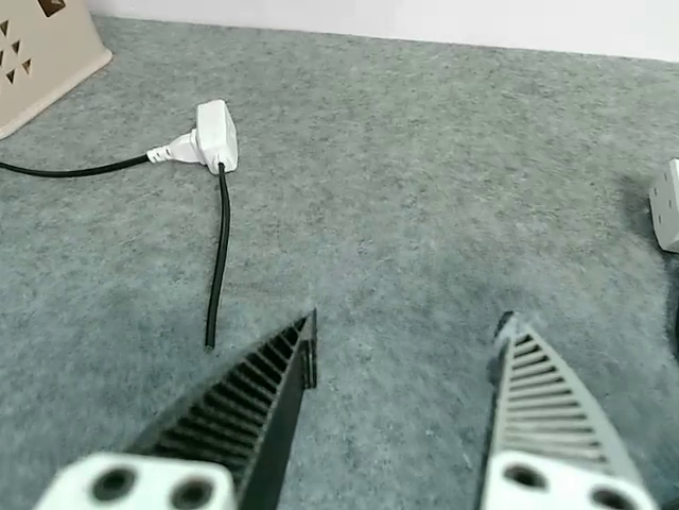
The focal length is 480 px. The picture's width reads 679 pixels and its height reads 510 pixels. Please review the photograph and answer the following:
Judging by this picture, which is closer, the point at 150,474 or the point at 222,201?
the point at 150,474

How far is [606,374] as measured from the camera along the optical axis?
222 millimetres

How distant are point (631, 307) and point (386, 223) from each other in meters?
0.135

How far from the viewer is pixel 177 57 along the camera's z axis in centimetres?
42.7

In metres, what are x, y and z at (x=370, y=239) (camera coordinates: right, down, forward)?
(0.019, -0.009, 0.281)

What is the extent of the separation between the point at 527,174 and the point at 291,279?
168mm

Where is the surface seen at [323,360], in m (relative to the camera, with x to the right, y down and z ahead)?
(-0.008, 0.051, 0.234)

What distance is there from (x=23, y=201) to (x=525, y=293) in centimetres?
31.8

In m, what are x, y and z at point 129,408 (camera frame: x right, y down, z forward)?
(-0.097, 0.071, 0.224)

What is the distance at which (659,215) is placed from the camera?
0.268 metres

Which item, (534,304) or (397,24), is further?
(397,24)

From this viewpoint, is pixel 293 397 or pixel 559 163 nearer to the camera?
pixel 293 397

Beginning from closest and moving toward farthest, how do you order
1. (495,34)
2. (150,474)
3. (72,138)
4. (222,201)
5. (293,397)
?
(150,474), (293,397), (222,201), (72,138), (495,34)

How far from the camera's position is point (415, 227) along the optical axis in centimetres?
28.5

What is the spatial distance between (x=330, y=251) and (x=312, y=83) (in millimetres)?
178

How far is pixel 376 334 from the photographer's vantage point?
0.791ft

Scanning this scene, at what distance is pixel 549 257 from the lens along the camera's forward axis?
0.873 feet

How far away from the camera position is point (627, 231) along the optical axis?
0.903 ft

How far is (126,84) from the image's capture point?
1.323ft

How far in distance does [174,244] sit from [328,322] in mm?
109

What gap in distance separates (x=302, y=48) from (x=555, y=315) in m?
0.315

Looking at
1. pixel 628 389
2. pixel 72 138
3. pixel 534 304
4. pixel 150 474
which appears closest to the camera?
pixel 150 474

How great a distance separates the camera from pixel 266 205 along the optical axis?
0.304 metres
